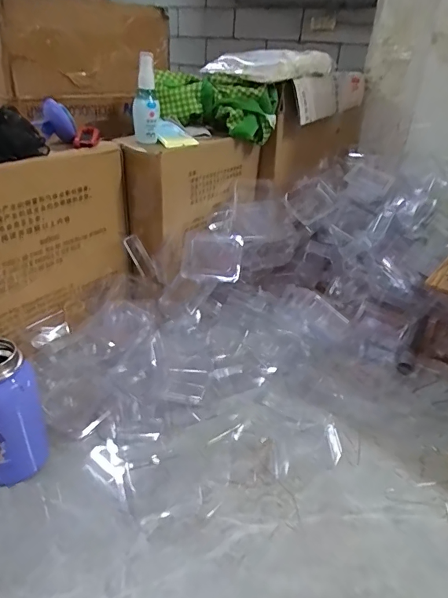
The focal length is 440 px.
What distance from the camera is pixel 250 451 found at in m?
0.513

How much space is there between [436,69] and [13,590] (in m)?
1.112

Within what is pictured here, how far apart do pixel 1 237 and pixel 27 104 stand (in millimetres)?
323

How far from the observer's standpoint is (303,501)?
0.459 meters

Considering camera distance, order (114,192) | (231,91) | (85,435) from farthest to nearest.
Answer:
1. (231,91)
2. (114,192)
3. (85,435)

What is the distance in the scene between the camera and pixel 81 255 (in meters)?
0.656

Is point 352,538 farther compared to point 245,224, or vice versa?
point 245,224

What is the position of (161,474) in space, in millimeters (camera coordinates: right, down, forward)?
(-69, 192, 479)

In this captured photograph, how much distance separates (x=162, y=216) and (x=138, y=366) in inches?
9.21

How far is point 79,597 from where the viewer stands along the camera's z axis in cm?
37.1

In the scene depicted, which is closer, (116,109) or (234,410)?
(234,410)

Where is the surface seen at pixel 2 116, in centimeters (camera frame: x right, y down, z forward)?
(-26.5, -21.8, 52.5)

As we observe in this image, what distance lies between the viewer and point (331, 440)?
533mm

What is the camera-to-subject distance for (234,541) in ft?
1.371

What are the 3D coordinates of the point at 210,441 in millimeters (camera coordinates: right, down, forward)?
(-15, 169, 521)

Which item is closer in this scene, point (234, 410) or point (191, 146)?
point (234, 410)

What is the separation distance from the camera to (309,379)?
2.052 ft

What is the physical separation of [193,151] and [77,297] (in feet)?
0.949

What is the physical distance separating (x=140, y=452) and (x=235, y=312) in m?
0.340

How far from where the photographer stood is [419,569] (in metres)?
0.404

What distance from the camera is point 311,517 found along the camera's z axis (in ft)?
1.449

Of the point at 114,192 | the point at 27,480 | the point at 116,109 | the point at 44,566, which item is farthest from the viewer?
the point at 116,109

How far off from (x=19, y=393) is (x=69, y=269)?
264 mm
